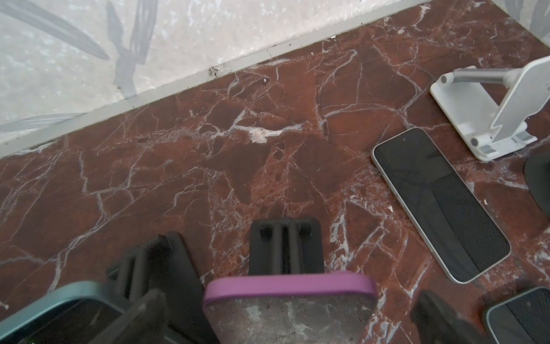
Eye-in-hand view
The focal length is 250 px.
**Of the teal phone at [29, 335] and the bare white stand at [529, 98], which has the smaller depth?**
The teal phone.

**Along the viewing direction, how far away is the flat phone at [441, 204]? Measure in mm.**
252mm.

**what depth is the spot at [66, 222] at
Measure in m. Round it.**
0.27m.

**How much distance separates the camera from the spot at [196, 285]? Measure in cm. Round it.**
24cm.

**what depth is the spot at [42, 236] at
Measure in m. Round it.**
0.27m.

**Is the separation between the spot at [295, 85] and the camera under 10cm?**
No.

